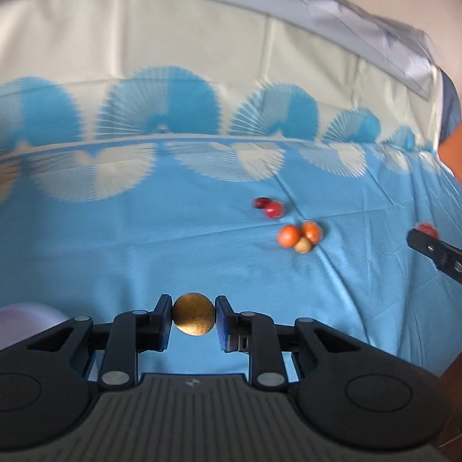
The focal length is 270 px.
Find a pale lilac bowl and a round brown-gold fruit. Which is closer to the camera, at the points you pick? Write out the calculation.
Pale lilac bowl: pixel (10, 329), depth ≈ 26.5 cm
Round brown-gold fruit: pixel (193, 313), depth ≈ 13.1 cm
Compare the depths: 13.1 < 26.5
Answer: round brown-gold fruit
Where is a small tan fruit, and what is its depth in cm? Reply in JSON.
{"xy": [302, 245], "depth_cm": 40.2}
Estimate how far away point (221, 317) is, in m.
0.116
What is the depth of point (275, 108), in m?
0.561
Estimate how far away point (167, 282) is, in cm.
35.6
